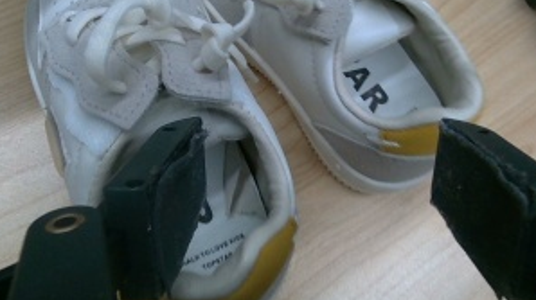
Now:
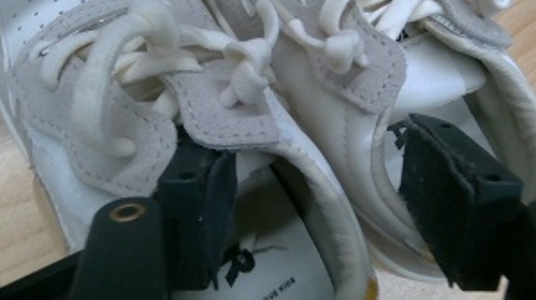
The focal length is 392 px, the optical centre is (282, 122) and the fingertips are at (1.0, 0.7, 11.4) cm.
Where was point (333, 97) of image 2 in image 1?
[301, 38]
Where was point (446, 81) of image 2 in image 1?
[385, 27]
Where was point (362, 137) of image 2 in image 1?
[325, 62]
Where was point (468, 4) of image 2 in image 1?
out of view
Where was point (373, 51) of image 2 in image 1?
out of view
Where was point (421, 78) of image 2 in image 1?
[366, 26]
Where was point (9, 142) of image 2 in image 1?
[37, 115]
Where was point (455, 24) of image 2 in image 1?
out of view
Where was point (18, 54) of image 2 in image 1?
[51, 21]
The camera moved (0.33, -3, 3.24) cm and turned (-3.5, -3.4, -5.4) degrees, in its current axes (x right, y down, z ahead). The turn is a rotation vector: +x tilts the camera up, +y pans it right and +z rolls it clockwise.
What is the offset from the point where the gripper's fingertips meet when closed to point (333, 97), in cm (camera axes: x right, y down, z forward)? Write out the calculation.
Match in image 1: (301, 38)
Lens distortion: small
With the camera's turn undone = (301, 38) rotated by (3.5, 3.4, 5.4) degrees = (334, 15)
Parallax in y = 15 - 97 = -82 px
Pixels from centre = 15 - 122 = -107 px
Depth = (focal length × move down - pixels from centre × move ahead) / parallax = (392 × (-3) - (-107) × 3.24) / (-82) = (-1176 - (-346.68)) / (-82) = -829.32 / (-82) = 10.1 cm
Right of the camera = (x - centre x) × depth / focal length = (333 - 282) × 10.1 / 392 = 1.3 cm
Down from the camera = (y - centre y) × depth / focal length = (97 - 122) × 10.1 / 392 = -0.6 cm
Offset = (right, down, depth) - fingertips = (1.3, -0.6, 10.1) - (1.0, 0.7, 11.4) = (0.3, -1.3, -1.3) cm
Between the fingers? maybe
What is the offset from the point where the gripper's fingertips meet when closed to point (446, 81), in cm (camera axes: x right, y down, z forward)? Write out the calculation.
Match in image 1: (385, 27)
Lens distortion: small
With the camera's turn undone = (385, 27) rotated by (3.5, 3.4, 5.4) degrees = (422, 11)
Parallax in y = 11 - 81 = -70 px
Pixels from centre = 11 - 122 = -111 px
Depth = (focal length × move down - pixels from centre × move ahead) / parallax = (392 × (-3) - (-111) × 3.24) / (-70) = (-1176 - (-359.64)) / (-70) = -816.36 / (-70) = 11.7 cm
Right of the camera = (x - centre x) × depth / focal length = (446 - 282) × 11.7 / 392 = 4.9 cm
Down from the camera = (y - centre y) × depth / focal length = (81 - 122) × 11.7 / 392 = -1.2 cm
Offset = (right, down, depth) - fingertips = (4.9, -1.2, 11.7) - (1.0, 0.7, 11.4) = (3.9, -1.9, 0.3) cm
Between the fingers? maybe
